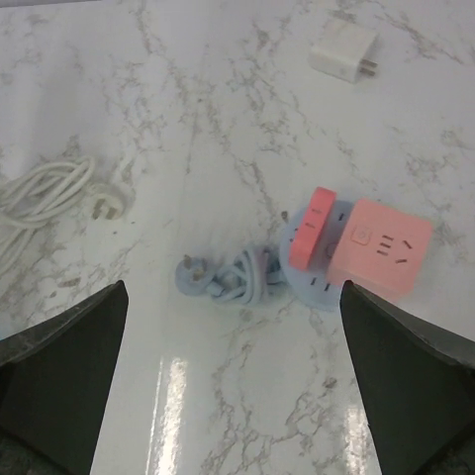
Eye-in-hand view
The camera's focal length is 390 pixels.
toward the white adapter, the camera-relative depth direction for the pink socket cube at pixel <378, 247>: farther
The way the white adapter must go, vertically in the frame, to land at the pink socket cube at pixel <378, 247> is down.
